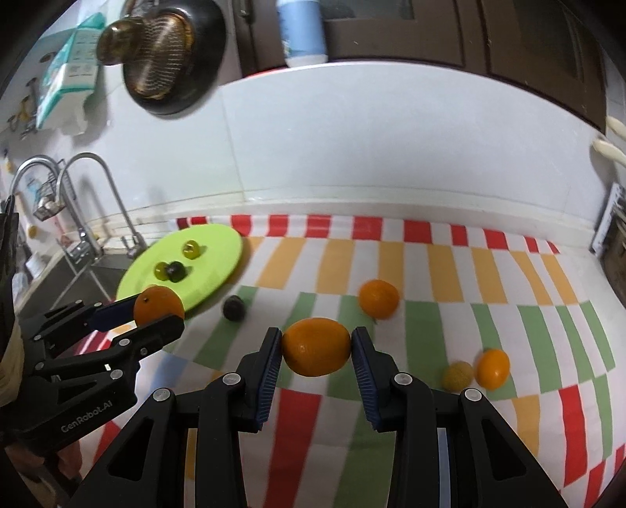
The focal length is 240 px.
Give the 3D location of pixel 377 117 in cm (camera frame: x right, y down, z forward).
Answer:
(8.0, -20.1, 26.7)

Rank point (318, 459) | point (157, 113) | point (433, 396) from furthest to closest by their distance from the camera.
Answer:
point (157, 113) → point (318, 459) → point (433, 396)

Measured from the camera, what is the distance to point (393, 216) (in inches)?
13.42

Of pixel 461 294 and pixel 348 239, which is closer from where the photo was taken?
pixel 461 294

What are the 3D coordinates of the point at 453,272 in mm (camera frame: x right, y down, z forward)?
(172, 4, 269)

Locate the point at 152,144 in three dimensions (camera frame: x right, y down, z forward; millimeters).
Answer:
(-313, -238, 337)

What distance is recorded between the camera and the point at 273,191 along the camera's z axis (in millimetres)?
373

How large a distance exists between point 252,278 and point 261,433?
19.2 cm

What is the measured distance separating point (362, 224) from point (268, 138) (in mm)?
192

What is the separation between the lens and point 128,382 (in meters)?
0.086

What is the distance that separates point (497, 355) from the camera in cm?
15.0

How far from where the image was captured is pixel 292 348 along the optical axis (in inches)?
4.36

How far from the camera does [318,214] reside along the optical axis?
365 mm

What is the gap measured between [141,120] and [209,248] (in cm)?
30.4

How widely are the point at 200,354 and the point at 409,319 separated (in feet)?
0.711

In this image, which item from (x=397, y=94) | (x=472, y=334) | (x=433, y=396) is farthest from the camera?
(x=397, y=94)

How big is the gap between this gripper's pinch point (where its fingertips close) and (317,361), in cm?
2.3

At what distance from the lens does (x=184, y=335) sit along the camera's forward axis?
239 mm

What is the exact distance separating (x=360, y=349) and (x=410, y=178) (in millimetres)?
297

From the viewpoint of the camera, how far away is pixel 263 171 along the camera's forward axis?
35.3 cm

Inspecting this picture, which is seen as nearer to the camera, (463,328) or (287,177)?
(463,328)

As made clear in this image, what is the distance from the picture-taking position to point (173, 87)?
0.760 ft

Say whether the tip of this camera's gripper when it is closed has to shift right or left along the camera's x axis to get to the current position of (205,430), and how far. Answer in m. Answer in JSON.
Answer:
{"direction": "left", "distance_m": 0.032}

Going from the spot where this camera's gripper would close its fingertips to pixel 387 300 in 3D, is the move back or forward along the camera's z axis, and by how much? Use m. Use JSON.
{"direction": "forward", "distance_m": 0.085}

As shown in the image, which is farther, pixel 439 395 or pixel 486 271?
pixel 486 271

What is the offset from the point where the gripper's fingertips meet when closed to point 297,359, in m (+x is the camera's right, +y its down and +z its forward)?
(-0.010, 0.006, -0.020)

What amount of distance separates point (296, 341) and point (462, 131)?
13.19 inches
